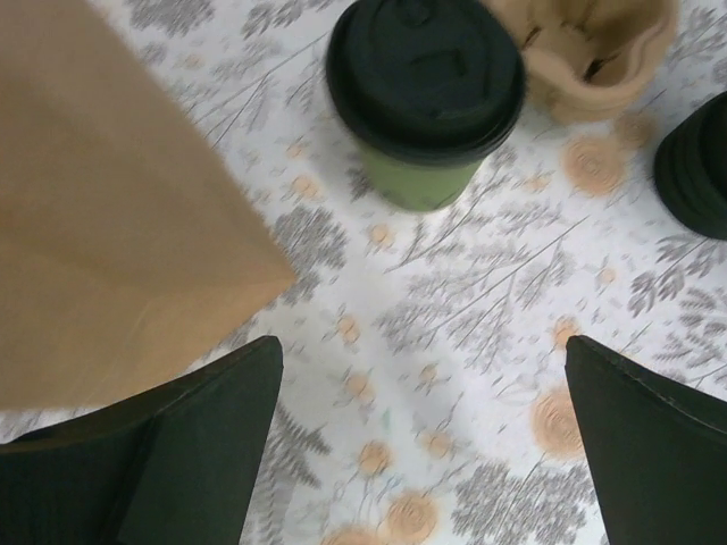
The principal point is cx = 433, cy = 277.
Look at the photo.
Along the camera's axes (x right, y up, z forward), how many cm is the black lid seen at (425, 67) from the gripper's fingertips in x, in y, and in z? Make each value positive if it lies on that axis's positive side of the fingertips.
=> (-0.1, 10.5, 5.1)
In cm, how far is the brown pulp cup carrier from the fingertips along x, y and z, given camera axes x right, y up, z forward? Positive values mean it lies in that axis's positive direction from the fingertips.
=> (10.9, 17.6, 17.5)
